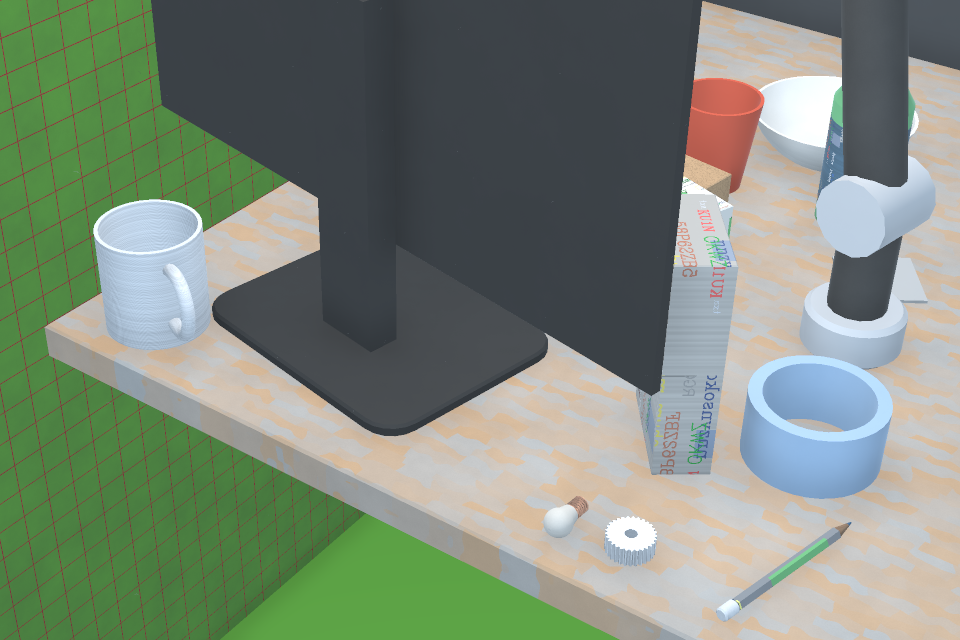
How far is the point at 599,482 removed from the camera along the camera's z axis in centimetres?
102.6

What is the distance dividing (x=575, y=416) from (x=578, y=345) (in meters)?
0.11

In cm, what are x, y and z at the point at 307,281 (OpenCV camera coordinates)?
(-13.4, -3.0, 120.2)

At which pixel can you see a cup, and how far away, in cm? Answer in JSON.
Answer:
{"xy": [723, 131], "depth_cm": 130.3}

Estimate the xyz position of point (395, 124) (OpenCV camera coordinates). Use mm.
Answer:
(-57, -132, 1043)

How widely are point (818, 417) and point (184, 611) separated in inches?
46.30

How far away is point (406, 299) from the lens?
1184mm

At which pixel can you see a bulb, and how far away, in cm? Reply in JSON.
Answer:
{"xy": [564, 517], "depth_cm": 96.9}

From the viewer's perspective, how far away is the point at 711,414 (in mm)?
1005

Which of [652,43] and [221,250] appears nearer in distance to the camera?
[652,43]

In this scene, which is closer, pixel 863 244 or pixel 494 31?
pixel 494 31

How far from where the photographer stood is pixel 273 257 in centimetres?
124.8

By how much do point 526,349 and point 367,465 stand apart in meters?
0.17

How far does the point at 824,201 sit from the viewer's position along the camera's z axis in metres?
1.09

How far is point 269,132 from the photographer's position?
1163 mm

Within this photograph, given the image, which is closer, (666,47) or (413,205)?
(666,47)

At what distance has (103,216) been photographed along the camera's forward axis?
3.721 ft

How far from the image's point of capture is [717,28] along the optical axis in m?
1.65

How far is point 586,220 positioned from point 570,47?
0.11 meters
